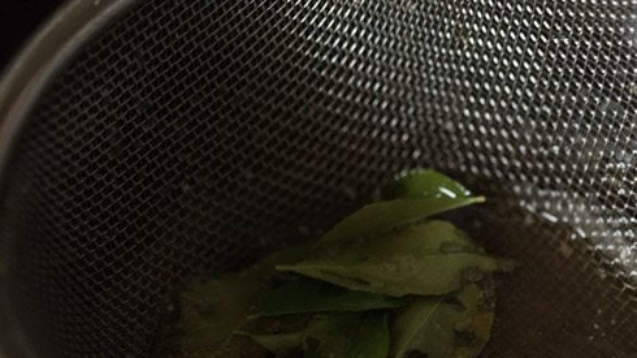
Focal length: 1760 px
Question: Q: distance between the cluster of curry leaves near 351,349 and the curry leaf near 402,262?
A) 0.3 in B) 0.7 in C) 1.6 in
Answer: B

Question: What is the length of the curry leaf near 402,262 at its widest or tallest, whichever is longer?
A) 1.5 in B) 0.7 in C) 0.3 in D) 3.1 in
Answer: A

